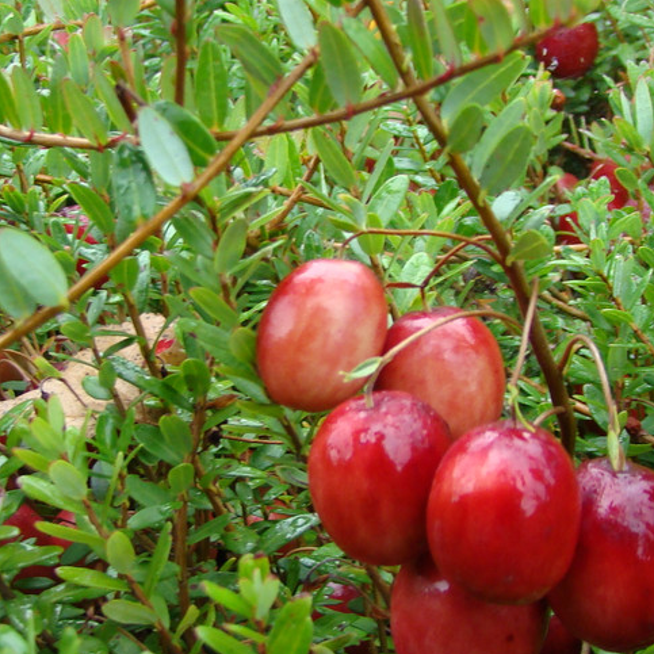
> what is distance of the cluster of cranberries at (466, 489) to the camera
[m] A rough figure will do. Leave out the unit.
0.14
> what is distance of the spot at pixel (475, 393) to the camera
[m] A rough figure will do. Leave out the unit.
0.16
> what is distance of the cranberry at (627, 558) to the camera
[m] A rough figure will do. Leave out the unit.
0.15
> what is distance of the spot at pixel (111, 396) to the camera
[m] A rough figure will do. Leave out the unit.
0.18
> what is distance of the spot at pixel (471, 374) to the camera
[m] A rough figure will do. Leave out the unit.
0.16
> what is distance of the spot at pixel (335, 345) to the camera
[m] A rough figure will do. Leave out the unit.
0.16
